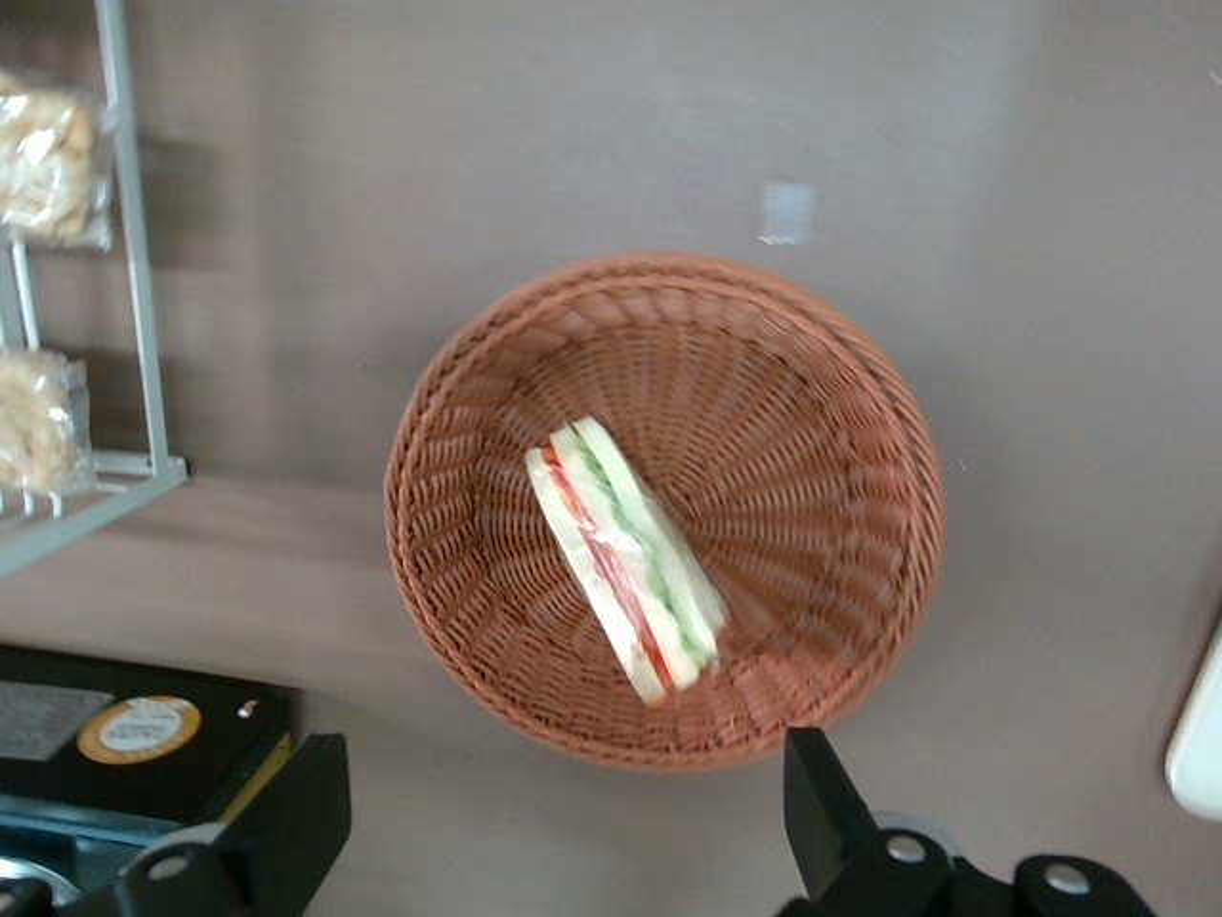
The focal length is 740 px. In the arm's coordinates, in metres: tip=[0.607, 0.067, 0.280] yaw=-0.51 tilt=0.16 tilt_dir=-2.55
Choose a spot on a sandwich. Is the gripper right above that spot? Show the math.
Sandwich: pixel (623, 583)
Where the gripper would land: (625, 419)
Error right in the picture ≈ 0.004 m
Error up in the picture ≈ -0.062 m
Picture right, in the arm's axes = (cos(yaw), sin(yaw)) = (cos(-0.51), sin(-0.51)) = (0.873, -0.488)
Picture up, in the arm's axes = (-sin(yaw), cos(yaw)) = (0.488, 0.873)
Move = error right × picture right + error up × picture up = 0.004 × (0.873, -0.488) + (-0.062) × (0.488, 0.873) = (-0.027, -0.056) m
Goal = tip + move = (0.607, 0.067) + (-0.027, -0.056) = (0.580, 0.011) m
Distance to move = √((-0.027)² + (-0.056)²) = 0.062 m
Lined up (within 0.02 m)? 0.062 ≥ 0.02, so no
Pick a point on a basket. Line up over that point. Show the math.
Basket: pixel (821, 438)
Where the gripper would land: (625, 419)
Error right in the picture ≈ 0.111 m
Error up in the picture ≈ -0.011 m
Picture right, in the arm's axes = (cos(yaw), sin(yaw)) = (cos(-0.51), sin(-0.51)) = (0.873, -0.488)
Picture up, in the arm's axes = (-sin(yaw), cos(yaw)) = (0.488, 0.873)
Move = error right × picture right + error up × picture up = 0.111 × (0.873, -0.488) + (-0.011) × (0.488, 0.873) = (0.092, -0.064) m
Goal = tip + move = (0.607, 0.067) + (0.092, -0.064) = (0.699, 0.003) m
Distance to move = √(0.092² + (-0.064)²) = 0.112 m
Lined up already (within 0.02 m)? 0.112 ≥ 0.02, so no
